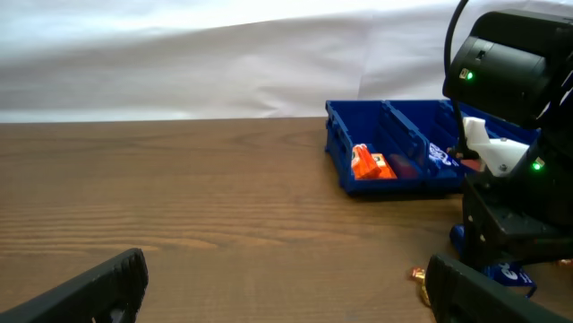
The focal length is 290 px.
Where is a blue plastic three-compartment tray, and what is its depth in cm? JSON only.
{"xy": [398, 126], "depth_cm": 40.9}
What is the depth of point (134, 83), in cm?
55.2
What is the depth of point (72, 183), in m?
0.412
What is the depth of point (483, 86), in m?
0.200
